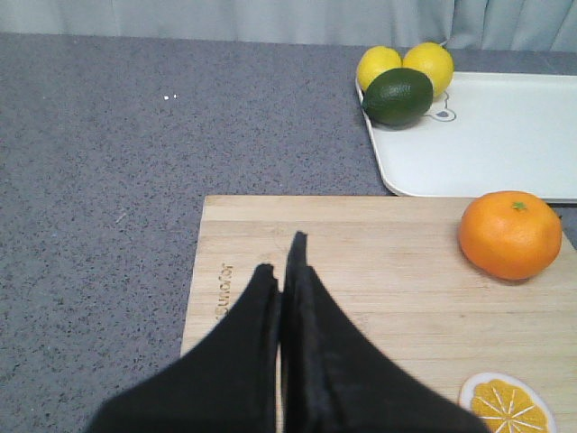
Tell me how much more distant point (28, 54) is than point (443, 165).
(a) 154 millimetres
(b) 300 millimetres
a
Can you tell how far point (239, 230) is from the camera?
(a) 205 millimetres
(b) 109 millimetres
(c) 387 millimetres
c
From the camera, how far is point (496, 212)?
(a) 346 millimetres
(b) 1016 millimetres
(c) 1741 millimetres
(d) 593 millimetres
a
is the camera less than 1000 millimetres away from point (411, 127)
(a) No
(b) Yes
b
